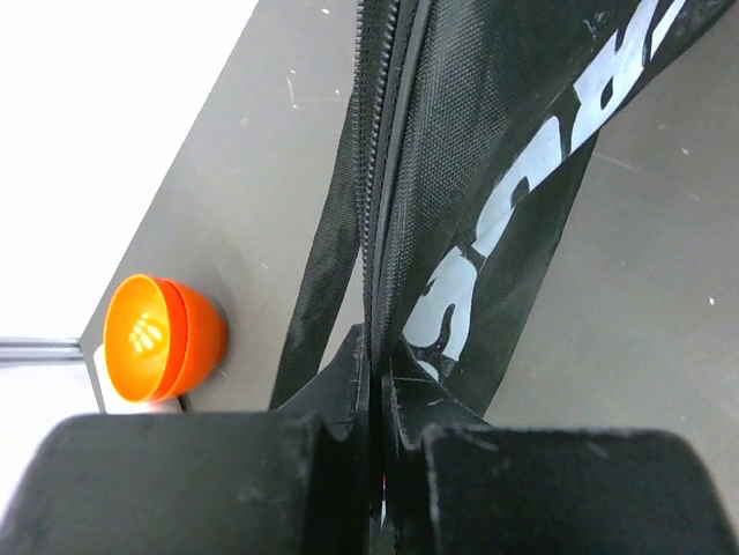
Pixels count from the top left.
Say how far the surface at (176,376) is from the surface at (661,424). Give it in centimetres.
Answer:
35.0
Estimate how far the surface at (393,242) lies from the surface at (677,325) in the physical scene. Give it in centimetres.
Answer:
19.5
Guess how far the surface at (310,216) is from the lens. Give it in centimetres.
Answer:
39.6
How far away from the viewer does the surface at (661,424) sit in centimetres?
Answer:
22.3
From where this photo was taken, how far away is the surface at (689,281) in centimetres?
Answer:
22.4
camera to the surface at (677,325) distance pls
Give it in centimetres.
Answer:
22.5
